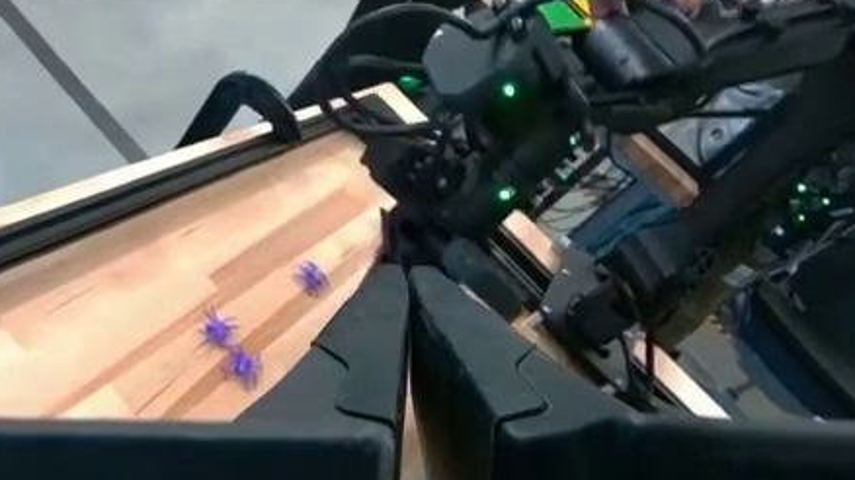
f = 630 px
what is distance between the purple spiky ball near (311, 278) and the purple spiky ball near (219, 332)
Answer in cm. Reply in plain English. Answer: My estimate is 12 cm.
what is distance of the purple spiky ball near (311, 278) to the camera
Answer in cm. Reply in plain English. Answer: Around 55 cm.
